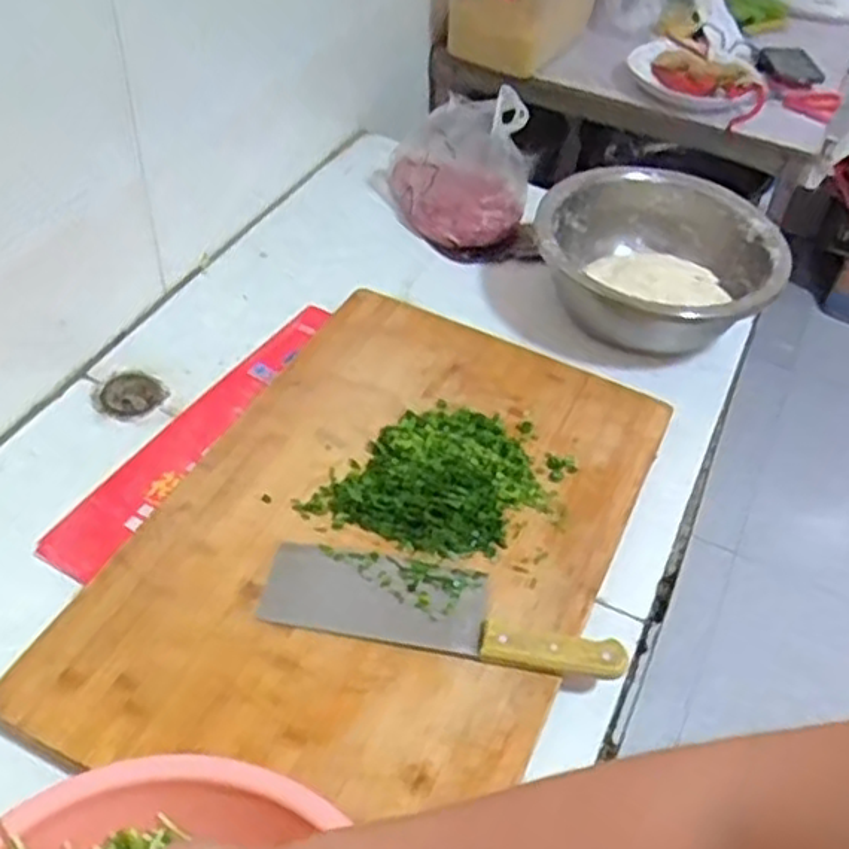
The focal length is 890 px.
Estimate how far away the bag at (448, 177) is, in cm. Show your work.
Edges: (457, 96), (457, 250)
Real span ≈ 19.3 cm
Span in pixels = 250 - 96 = 154 px
Distance from the camera = focal length × real span / span in pixels = 890 × 19.3 / 154 = 111.5 cm
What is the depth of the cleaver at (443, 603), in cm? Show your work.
Edges: (266, 577), (622, 643)
Real span ≈ 29.3 cm
Span in pixels = √((622 - 266)² + (643 - 577)²) = 362 px
Distance from the camera = focal length × real span / span in pixels = 890 × 29.3 / 362 = 72.0 cm
